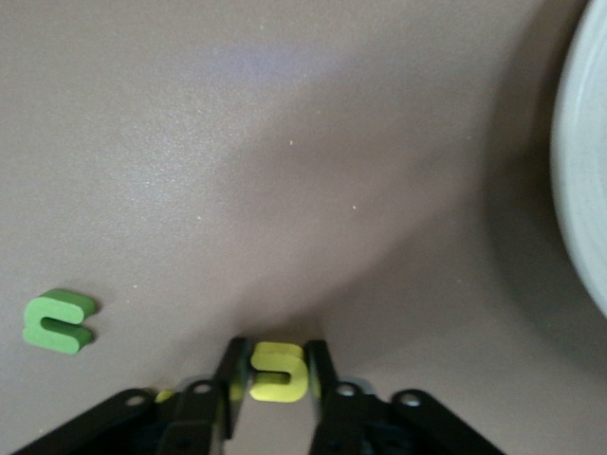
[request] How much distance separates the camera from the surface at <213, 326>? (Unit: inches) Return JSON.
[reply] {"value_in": 6.1}
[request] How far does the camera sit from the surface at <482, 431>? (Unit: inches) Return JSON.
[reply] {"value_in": 6.4}
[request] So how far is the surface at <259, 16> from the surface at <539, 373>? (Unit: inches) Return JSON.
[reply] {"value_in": 7.1}
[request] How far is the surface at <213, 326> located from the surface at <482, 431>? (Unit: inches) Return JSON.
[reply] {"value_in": 5.0}
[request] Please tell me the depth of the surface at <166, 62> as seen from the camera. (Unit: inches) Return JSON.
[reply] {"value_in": 5.3}
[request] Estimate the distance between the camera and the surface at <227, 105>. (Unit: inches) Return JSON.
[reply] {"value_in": 5.4}
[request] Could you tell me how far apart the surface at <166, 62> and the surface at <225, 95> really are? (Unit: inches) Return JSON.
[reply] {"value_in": 1.0}
